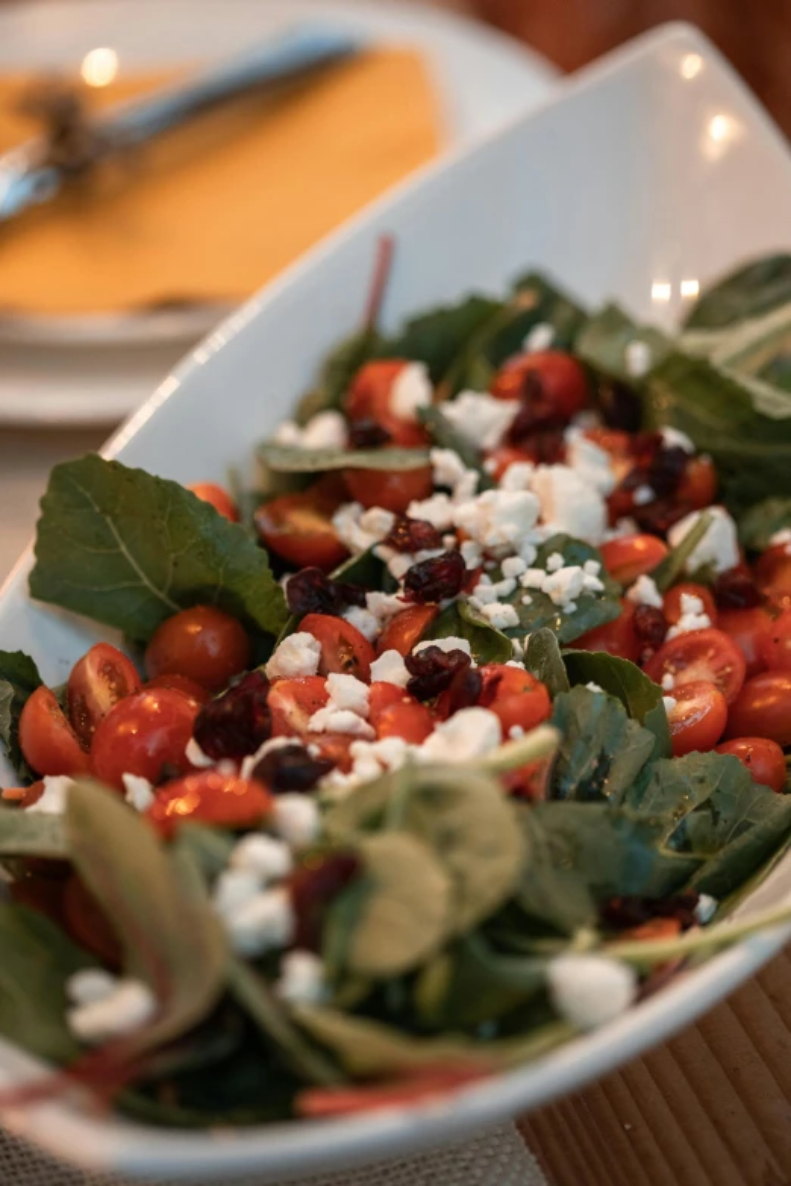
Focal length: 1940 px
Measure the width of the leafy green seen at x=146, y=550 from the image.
The breadth of the leafy green seen at x=146, y=550 is about 3.5 cm.
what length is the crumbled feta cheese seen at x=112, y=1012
The estimate for the length of the crumbled feta cheese seen at x=112, y=1012 is 1.5 cm.
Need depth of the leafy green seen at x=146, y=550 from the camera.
The depth at the leafy green seen at x=146, y=550 is 43.3 cm.
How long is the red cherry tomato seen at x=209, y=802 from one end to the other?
Lengthwise, the red cherry tomato seen at x=209, y=802 comes in at around 2.2 cm.
